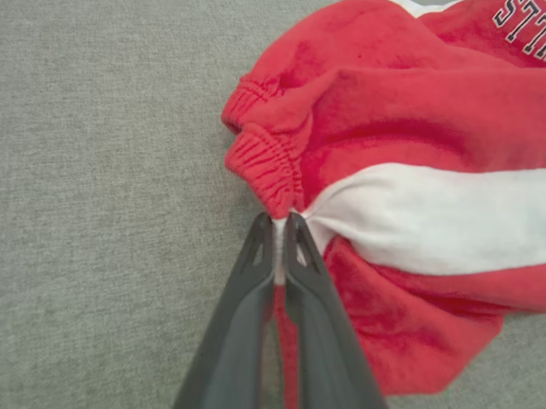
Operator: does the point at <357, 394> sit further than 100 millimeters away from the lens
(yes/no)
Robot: No
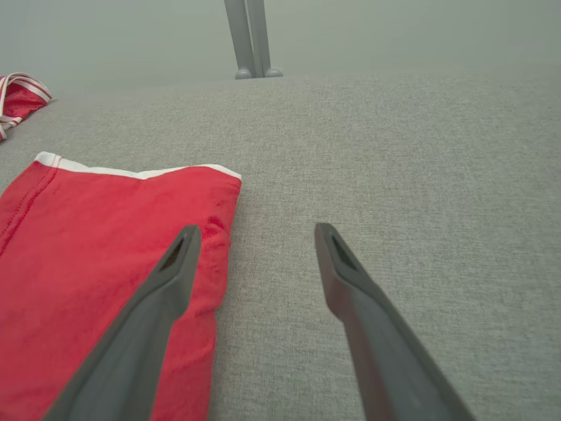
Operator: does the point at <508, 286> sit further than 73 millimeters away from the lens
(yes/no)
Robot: Yes
